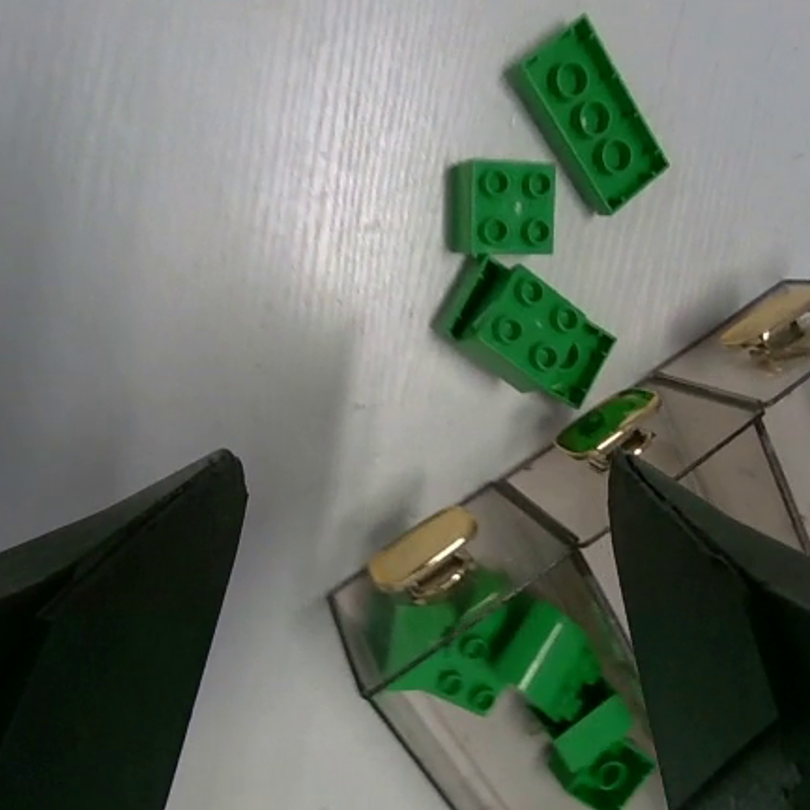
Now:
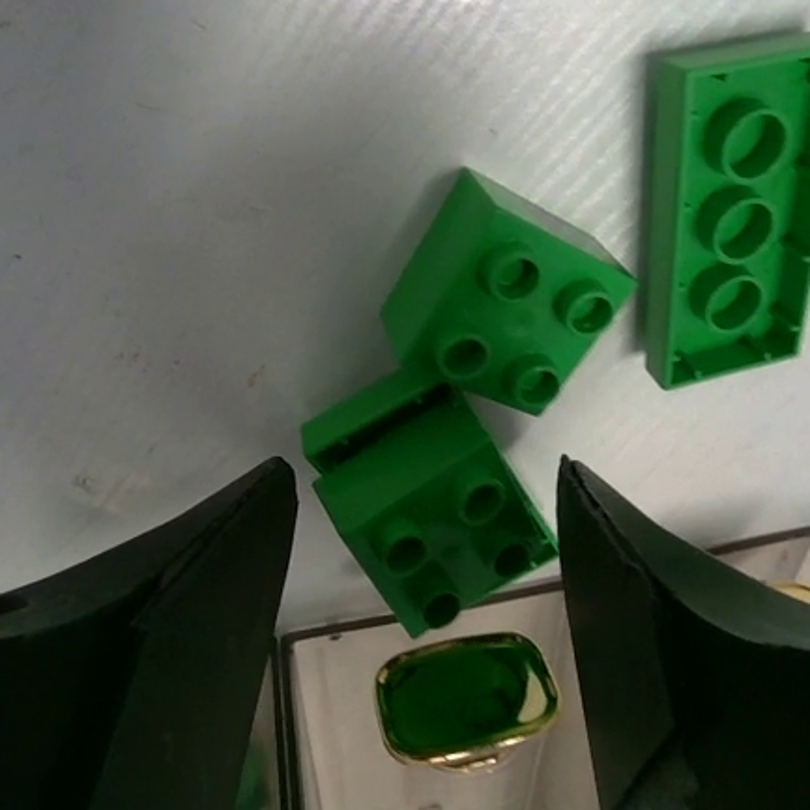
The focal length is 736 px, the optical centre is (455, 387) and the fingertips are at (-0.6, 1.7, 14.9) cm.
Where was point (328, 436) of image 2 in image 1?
[453, 317]
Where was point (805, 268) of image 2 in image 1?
[639, 119]
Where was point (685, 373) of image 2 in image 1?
[616, 202]
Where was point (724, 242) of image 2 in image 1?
[593, 130]
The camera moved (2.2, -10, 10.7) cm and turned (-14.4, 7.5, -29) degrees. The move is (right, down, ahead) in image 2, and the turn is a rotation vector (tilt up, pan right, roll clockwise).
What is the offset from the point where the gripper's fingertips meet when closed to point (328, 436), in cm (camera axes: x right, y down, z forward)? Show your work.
In image 1: (453, 317)
Lens distortion: small
Without the rotation = (453, 317) rotated by (14.4, -7.5, 29) degrees = (442, 112)
Parallax in y = 112 - 436 = -324 px
Pixels from centre = 112 - 387 = -275 px
Depth = (focal length * move down - pixels from centre * move ahead) / parallax = (736 * (-10) - (-275) * 10.7) / (-324) = (-7360 - (-2942.5)) / (-324) = -4417.5 / (-324) = 13.6 cm
Right of the camera = (x - centre x) * depth / focal length = (328 - 455) * 13.6 / 736 = -2.3 cm
Down from the camera = (y - centre y) * depth / focal length = (436 - 387) * 13.6 / 736 = 0.9 cm
From the fingertips = (right, down, depth) - fingertips = (-2.3, 0.9, 13.6) - (-0.6, 1.7, 14.9) = (-1.7, -0.8, -1.3) cm
Between the fingers? maybe
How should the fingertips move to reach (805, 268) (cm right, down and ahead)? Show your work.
In image 1: (639, 119)
Lens distortion: small
Without the rotation = (639, 119) rotated by (14.4, -7.5, 29) degrees = (719, 23)
Parallax in y = 23 - 268 = -245 px
Pixels from centre = 23 - 387 = -364 px
Depth = (focal length * move down - pixels from centre * move ahead) / parallax = (736 * (-10) - (-364) * 10.7) / (-245) = (-7360 - (-3894.8)) / (-245) = -3465.2 / (-245) = 14.1 cm
Right of the camera = (x - centre x) * depth / focal length = (805 - 455) * 14.1 / 736 = 6.7 cm
Down from the camera = (y - centre y) * depth / focal length = (268 - 387) * 14.1 / 736 = -2.3 cm
From the fingertips = (right, down, depth) - fingertips = (6.7, -2.3, 14.1) - (-0.6, 1.7, 14.9) = (7.3, -4.0, -0.8) cm
Between the fingers? no
